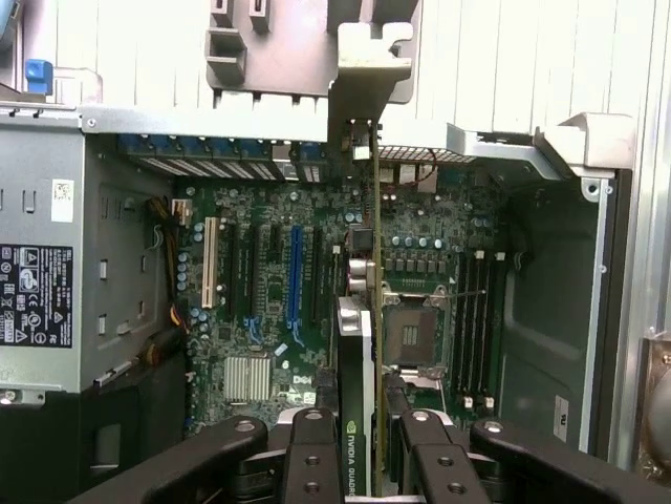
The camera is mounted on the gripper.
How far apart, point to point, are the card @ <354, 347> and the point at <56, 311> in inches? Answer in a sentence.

They're about 8.7 inches apart.

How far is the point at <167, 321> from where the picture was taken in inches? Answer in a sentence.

I'd estimate 15.7 inches.

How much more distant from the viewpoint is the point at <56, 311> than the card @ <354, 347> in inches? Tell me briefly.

Roughly 4.9 inches farther from the camera.

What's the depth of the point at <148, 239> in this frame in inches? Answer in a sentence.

The depth is 13.9 inches.

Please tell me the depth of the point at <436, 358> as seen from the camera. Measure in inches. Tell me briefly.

16.1 inches from the camera.

